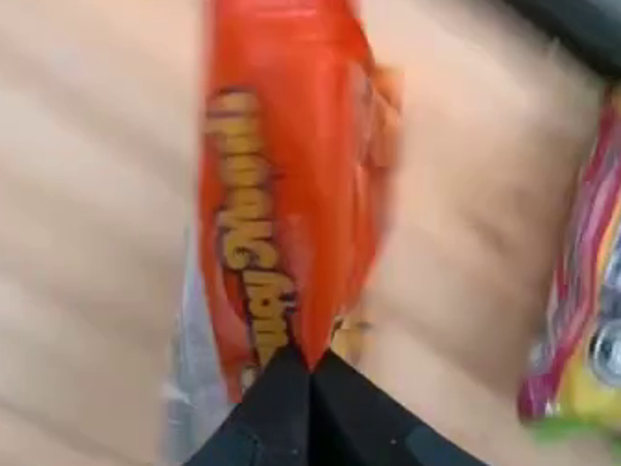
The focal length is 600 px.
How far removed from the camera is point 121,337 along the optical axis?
0.671ft

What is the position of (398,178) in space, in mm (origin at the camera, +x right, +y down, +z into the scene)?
(34, -22, 246)

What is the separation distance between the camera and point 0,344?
0.192 metres

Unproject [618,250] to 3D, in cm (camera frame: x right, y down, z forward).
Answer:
(11.0, 0.7, 22.6)

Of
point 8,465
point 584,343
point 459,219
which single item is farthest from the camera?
point 459,219

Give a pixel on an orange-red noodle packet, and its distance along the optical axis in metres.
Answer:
[285,171], 0.110 metres

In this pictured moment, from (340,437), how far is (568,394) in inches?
6.40

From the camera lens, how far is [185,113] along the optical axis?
0.736ft

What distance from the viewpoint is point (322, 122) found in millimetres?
110

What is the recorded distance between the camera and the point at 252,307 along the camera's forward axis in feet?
0.360

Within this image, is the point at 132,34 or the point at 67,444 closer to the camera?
the point at 67,444

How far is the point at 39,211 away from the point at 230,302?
12.3cm

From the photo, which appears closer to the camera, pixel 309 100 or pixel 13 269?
pixel 309 100

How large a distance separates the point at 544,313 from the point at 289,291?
181 millimetres

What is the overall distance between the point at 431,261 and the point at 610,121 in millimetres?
94

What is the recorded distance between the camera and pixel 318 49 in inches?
4.42

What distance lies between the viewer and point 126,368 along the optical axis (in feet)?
0.667

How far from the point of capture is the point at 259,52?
0.371 ft
